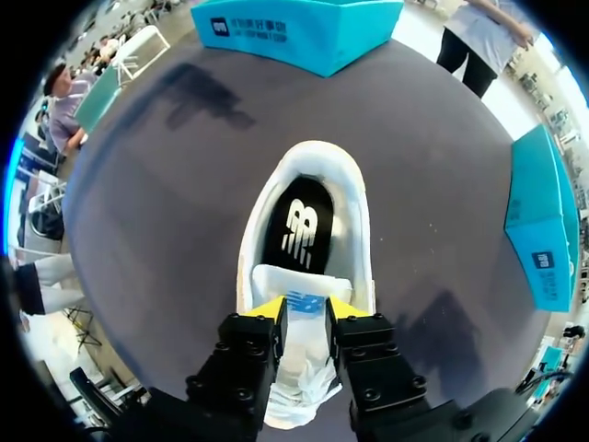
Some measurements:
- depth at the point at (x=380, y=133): 0.231 meters.
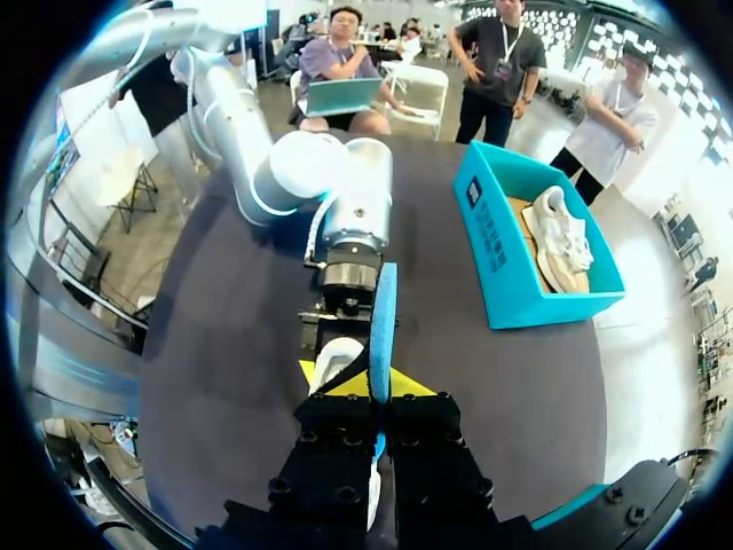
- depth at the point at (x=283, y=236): 0.423 meters.
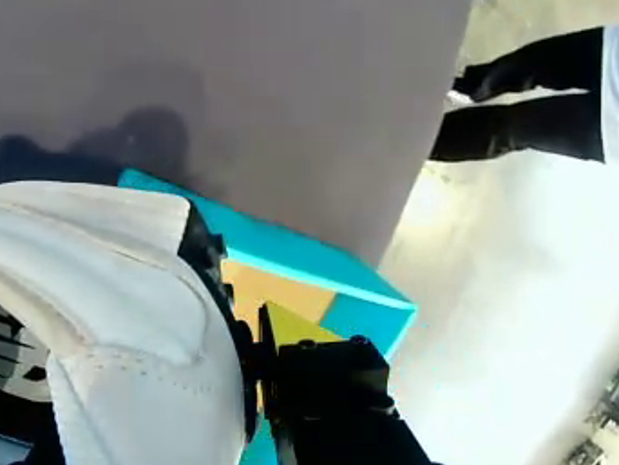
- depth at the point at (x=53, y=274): 0.066 meters.
